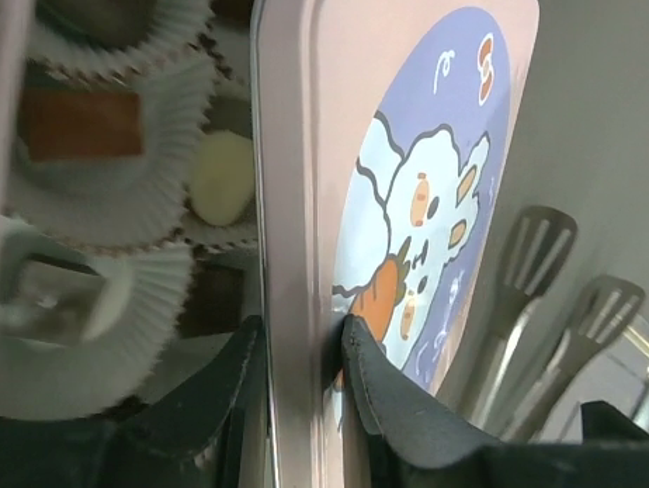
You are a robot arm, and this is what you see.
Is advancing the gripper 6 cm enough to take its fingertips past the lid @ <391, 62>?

yep

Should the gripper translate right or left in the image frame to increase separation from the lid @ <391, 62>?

left

